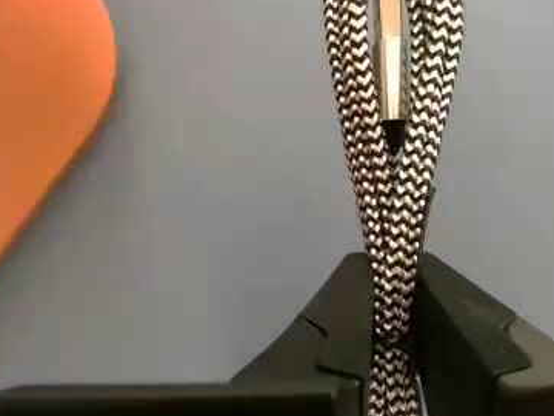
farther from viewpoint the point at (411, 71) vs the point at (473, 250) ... point at (473, 250)
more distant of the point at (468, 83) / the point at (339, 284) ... point at (468, 83)
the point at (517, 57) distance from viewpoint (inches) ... 6.3
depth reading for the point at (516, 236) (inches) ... 6.0
